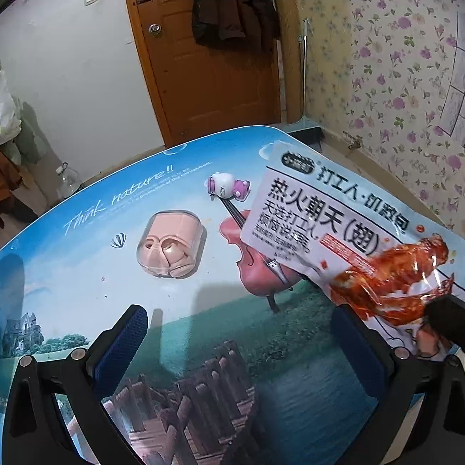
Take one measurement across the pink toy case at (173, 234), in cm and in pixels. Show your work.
Physical span ≈ 4.4 cm
Opposite edges: (162, 277), (180, 210)
Apparent span = √((180 − 162)² + (277 − 210)²) = 69 px
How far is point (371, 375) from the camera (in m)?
0.060
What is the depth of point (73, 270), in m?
0.152
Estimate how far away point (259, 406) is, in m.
0.083
